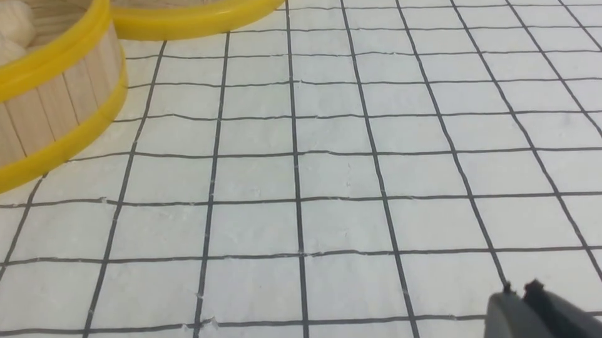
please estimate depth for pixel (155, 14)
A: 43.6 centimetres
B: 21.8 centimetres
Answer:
A: 43.6 centimetres
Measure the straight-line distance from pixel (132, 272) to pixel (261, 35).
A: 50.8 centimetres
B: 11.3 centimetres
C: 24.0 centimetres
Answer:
C: 24.0 centimetres
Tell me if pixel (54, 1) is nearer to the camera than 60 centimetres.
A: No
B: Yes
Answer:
B: Yes
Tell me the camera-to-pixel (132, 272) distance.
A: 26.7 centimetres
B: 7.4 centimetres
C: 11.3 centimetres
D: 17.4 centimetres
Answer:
A: 26.7 centimetres
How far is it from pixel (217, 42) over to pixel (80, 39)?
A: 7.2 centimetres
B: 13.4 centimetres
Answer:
B: 13.4 centimetres
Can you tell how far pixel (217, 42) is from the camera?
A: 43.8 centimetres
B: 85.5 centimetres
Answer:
A: 43.8 centimetres
